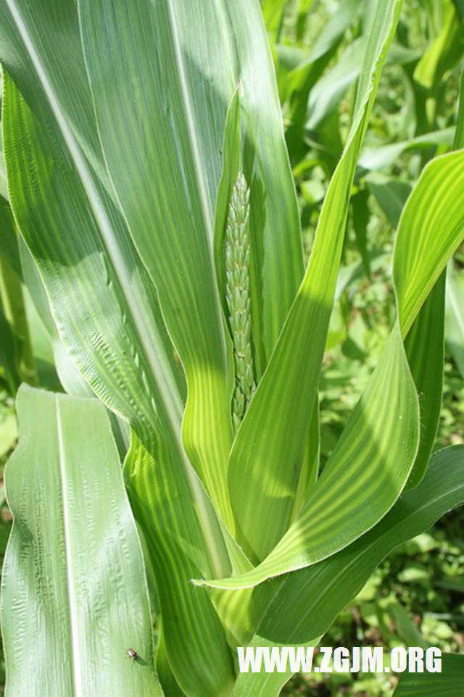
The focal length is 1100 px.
What's the depth to the green leaf seen at (353,472), in centimetres? Digits only.
73.5
Looking at this photo, what's the depth of the emerging corn tassel, in centimetres? Digits only.
71.6
